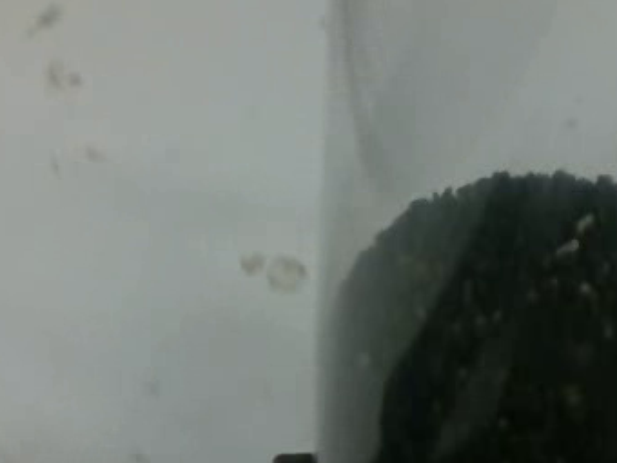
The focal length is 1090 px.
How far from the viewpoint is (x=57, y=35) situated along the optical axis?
16.43 inches

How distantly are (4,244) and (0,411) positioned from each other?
64 mm

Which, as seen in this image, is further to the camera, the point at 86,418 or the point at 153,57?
the point at 153,57

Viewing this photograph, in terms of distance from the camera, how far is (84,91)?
1.291ft

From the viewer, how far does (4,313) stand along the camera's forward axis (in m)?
0.323

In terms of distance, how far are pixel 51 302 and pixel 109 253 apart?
0.081 feet

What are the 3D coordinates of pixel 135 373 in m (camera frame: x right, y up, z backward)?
(-0.049, -0.040, -0.307)

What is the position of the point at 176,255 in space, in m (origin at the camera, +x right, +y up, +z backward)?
(-0.041, -0.007, -0.338)

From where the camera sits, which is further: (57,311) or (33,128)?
(33,128)

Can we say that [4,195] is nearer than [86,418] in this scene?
No

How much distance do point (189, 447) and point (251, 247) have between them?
0.074m

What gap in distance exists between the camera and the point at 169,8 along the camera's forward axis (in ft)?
1.404

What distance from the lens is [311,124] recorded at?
1.245ft

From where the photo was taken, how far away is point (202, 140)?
1.229 feet

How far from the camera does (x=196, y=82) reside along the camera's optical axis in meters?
0.396

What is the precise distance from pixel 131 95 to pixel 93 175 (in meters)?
0.042

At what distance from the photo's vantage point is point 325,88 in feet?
1.275
